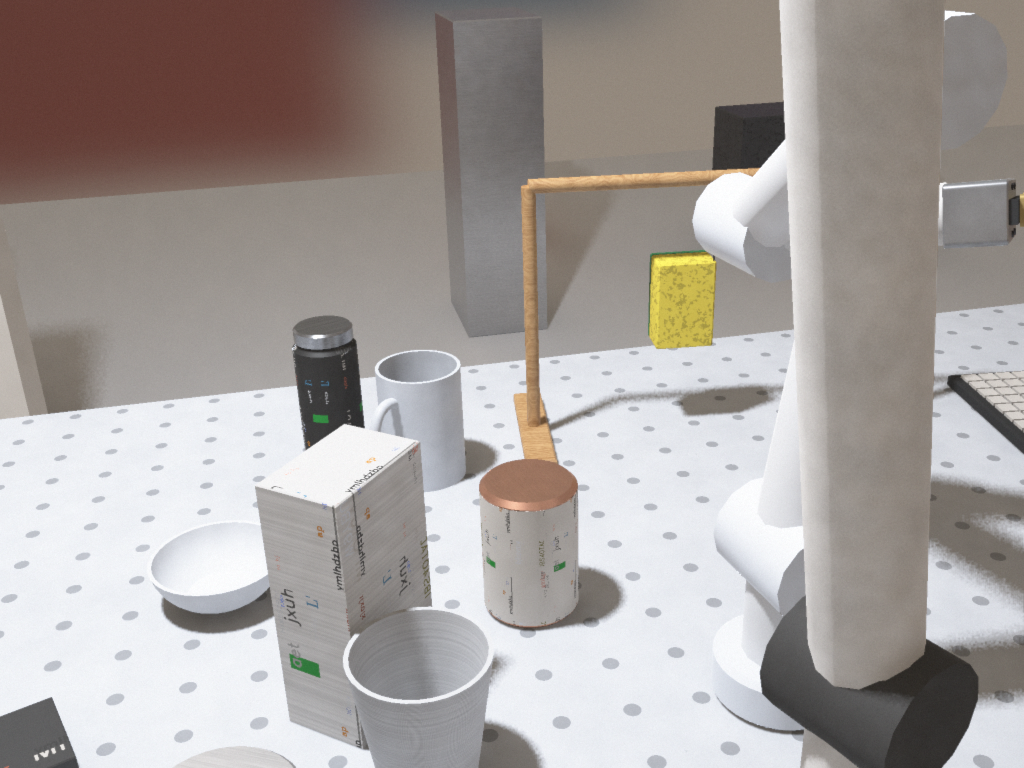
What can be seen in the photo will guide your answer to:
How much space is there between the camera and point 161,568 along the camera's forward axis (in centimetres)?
84.6

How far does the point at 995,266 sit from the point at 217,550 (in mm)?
3404

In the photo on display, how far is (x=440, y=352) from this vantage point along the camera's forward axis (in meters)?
1.013

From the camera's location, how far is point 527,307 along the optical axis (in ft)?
3.387

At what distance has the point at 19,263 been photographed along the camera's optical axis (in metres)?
4.019

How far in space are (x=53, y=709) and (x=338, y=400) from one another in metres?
0.383

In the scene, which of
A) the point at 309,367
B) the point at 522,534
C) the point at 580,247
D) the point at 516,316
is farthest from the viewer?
the point at 580,247

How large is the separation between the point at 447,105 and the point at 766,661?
9.035 feet

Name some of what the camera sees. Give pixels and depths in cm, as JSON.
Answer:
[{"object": "cup", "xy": [419, 671], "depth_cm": 68.6}, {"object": "sponge", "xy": [681, 299], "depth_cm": 104.5}]

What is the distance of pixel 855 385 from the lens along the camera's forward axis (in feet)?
1.262

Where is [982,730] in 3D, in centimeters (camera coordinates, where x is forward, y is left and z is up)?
(69.1, -30.7, -22.6)

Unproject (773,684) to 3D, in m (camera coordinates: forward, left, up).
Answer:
(0.497, -0.123, -0.141)

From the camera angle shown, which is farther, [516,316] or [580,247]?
[580,247]

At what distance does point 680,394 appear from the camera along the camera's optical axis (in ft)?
3.854

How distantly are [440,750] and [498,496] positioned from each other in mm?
201

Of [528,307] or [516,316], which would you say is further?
[516,316]

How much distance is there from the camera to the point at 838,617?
1.466 feet

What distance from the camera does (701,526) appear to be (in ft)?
3.039
